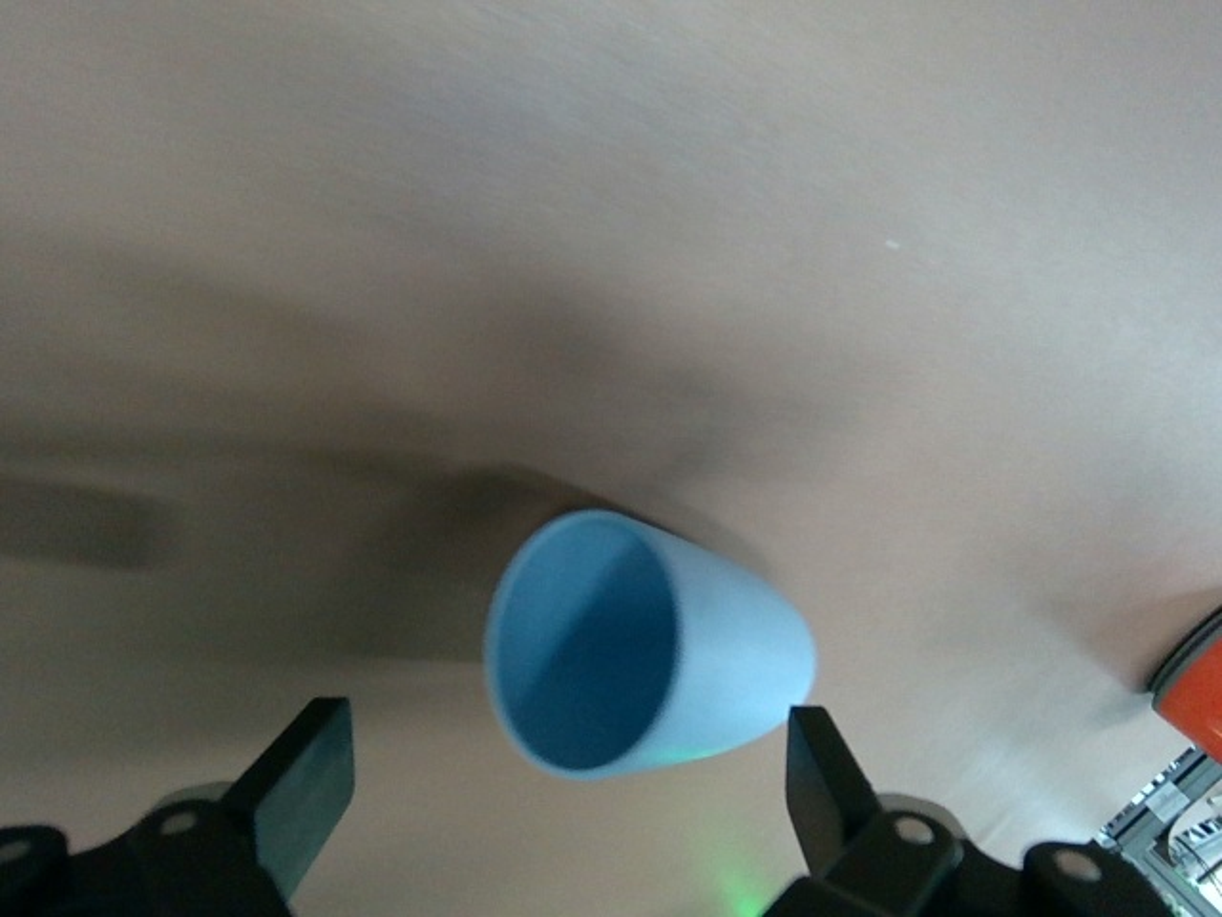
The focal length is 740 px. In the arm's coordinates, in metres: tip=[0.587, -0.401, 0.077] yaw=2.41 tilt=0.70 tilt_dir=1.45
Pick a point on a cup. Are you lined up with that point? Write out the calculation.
Cup: at (661, 642)
Going straight down, the gripper lands at: (455, 518)
Offset right in the picture ≈ 0.066 m
Offset up in the picture ≈ -0.079 m
Picture right, in the arm's axes = (cos(yaw), sin(yaw)) = (cos(2.41), sin(2.41)) = (-0.744, 0.668)
Picture up, in the arm's axes = (-sin(yaw), cos(yaw)) = (-0.668, -0.744)
Move = offset right × picture right + offset up × picture up = 0.066 × (-0.744, 0.668) + (-0.079) × (-0.668, -0.744) = (0.004, 0.103) m
Target = tip + move = (0.587, -0.401) + (0.004, 0.103) = (0.591, -0.298) m
Length of the move = √(0.004² + 0.103²) = 0.103 m
Lined up (within 0.02 m)? 0.103 ≥ 0.02, so no
